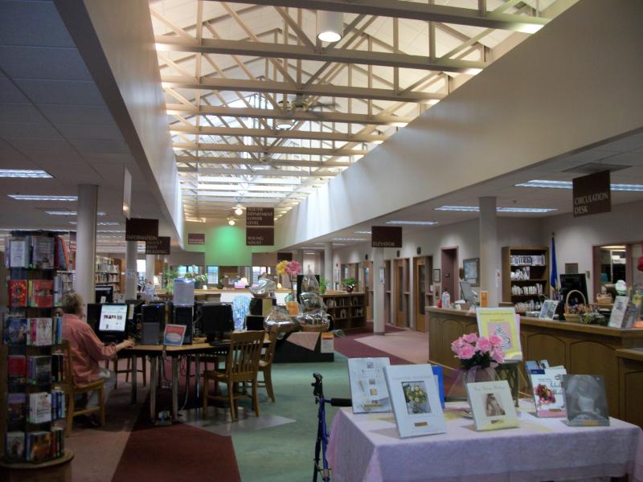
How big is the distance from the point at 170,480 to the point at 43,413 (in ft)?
3.87

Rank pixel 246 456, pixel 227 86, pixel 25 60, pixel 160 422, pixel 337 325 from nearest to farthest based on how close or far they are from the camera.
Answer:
pixel 25 60, pixel 246 456, pixel 160 422, pixel 227 86, pixel 337 325

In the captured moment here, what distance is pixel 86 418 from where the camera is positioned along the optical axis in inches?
242

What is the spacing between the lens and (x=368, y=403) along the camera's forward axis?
315 cm

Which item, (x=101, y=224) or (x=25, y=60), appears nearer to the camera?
(x=25, y=60)

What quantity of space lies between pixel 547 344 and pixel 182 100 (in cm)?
731

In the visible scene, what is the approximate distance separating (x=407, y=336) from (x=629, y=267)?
20.5ft

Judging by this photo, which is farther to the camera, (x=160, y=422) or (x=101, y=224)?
(x=101, y=224)

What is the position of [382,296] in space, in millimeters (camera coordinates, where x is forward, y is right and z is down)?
(15414, 1678, 1525)

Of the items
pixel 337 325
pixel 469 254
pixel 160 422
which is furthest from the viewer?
pixel 337 325

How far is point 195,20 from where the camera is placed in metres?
9.52

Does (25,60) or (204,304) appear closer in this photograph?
(25,60)

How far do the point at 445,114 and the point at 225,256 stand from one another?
1955cm

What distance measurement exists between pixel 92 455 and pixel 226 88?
5.41m

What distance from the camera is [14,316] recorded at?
3.86 meters

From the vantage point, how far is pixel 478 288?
10.5 meters

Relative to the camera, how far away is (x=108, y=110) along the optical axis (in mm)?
4820

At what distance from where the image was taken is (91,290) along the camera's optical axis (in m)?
8.95

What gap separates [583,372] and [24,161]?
6.94m

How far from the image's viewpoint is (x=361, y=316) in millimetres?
17578

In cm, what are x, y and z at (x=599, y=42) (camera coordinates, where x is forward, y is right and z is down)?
(516, 254, -181)

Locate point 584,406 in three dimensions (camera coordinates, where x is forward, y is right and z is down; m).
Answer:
(3.00, 1.40, 0.88)

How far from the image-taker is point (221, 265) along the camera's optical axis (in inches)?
1053
